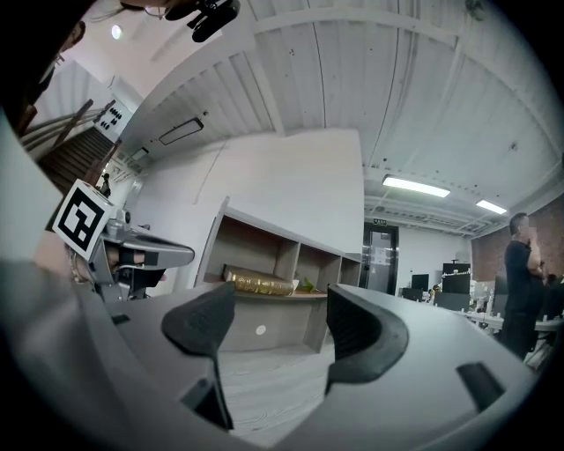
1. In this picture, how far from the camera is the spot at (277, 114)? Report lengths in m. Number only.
1.272
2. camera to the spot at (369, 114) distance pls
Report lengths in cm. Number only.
112.4
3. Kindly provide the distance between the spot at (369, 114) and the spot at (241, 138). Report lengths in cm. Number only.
178.2
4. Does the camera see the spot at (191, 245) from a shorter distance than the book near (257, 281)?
Nope
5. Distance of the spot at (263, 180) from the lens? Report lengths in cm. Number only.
140.7
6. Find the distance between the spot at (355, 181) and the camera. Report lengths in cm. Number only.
112.5
